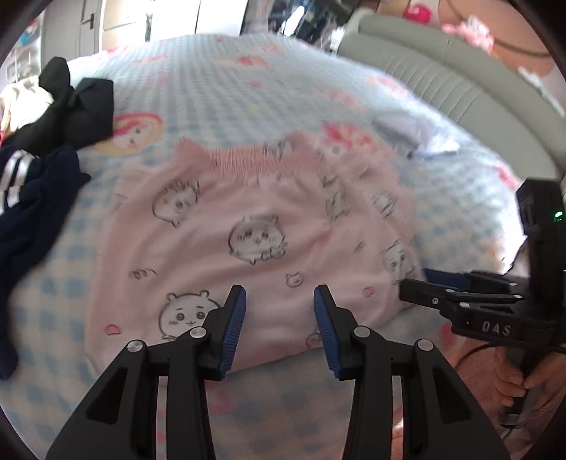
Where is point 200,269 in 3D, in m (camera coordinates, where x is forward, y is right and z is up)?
(0.129, -0.048, -0.022)

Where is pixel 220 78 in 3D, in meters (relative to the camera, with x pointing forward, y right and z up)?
(0.406, -0.134, 0.366)

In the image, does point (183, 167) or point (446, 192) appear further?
point (446, 192)

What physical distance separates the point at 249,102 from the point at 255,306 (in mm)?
344

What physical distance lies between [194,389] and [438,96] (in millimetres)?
1051

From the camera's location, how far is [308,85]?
1.647ft

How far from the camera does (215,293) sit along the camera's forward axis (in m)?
0.12

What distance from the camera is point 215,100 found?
31.3 cm

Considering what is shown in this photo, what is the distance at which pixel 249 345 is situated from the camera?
10.9 cm

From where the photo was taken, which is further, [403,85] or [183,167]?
[403,85]

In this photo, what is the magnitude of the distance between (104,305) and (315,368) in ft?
0.45

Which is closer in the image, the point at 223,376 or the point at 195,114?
the point at 223,376

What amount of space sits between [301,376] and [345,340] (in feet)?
0.19

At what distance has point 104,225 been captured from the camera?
12.9cm

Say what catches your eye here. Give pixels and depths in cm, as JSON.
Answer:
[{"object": "blue-checked bed", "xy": [226, 95], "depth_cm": 33.6}, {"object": "pink pajama pants", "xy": [261, 226], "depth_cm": 15.1}]

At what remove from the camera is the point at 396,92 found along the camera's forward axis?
0.55m

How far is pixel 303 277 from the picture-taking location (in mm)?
141

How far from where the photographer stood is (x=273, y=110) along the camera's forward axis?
1.066ft
